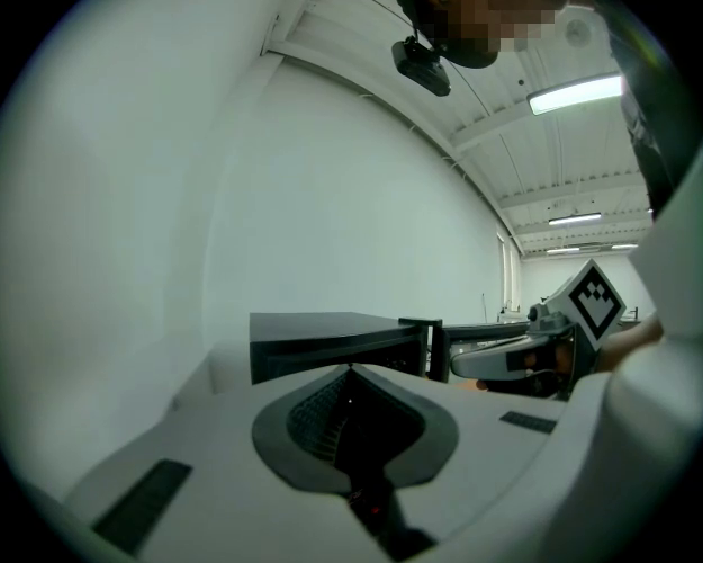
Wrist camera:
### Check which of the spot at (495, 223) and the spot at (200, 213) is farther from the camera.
The spot at (495, 223)

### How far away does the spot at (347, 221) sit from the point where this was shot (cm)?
About 90.7 centimeters

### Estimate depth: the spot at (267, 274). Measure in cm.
About 66.8 centimeters

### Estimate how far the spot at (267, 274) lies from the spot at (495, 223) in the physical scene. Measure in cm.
About 406.3 centimeters

